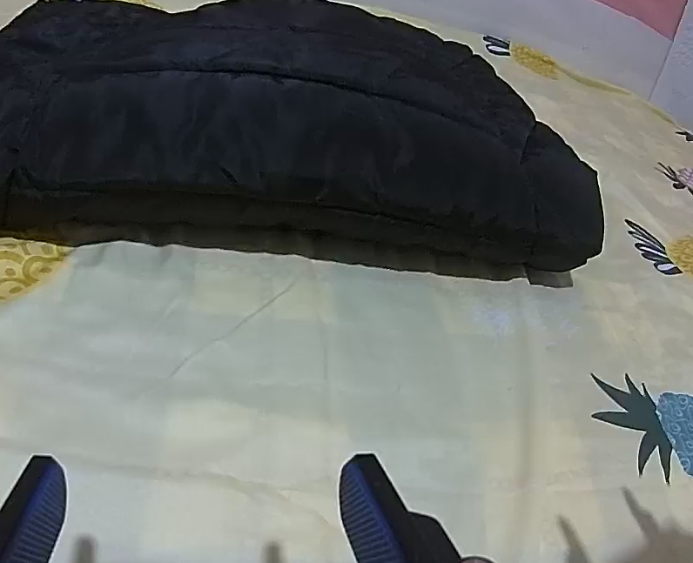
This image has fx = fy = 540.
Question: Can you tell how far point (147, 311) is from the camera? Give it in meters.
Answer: 0.252

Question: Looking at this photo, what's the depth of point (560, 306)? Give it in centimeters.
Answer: 36.9

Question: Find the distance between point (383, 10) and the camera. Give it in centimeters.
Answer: 85.3

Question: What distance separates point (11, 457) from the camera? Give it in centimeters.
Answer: 17.1

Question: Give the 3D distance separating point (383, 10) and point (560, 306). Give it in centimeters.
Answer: 68.5

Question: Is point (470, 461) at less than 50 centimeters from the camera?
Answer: yes

